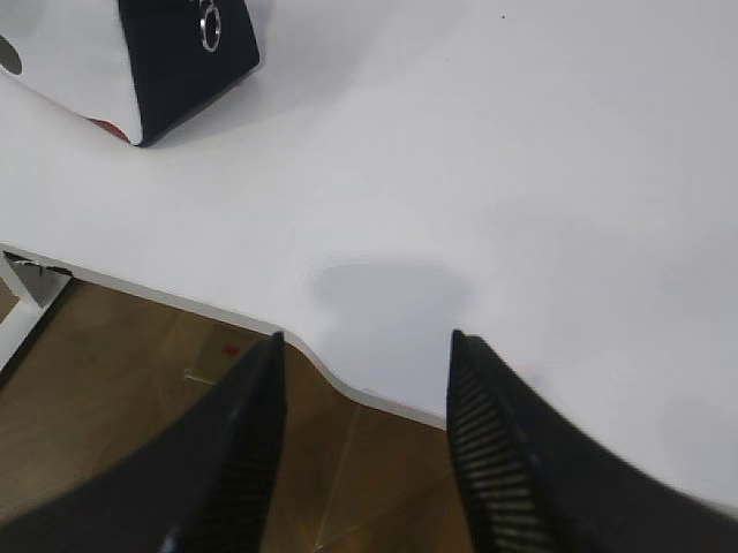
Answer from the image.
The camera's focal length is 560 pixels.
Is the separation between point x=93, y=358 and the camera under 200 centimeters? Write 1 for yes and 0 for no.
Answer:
1
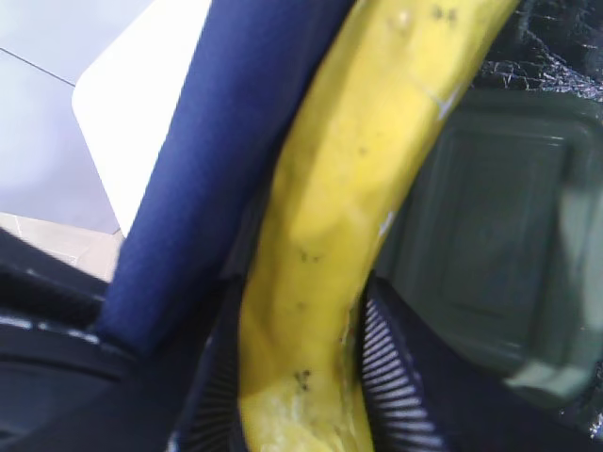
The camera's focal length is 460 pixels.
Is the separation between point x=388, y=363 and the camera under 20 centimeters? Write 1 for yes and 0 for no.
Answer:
1
